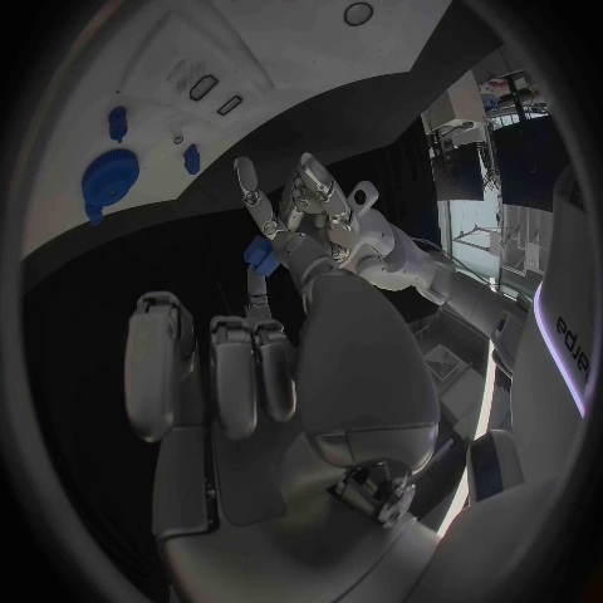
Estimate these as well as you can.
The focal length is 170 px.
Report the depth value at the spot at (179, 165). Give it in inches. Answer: 6.2 inches
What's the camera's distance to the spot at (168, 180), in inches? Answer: 6.8 inches
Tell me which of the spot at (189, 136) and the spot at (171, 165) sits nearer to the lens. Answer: The spot at (189, 136)
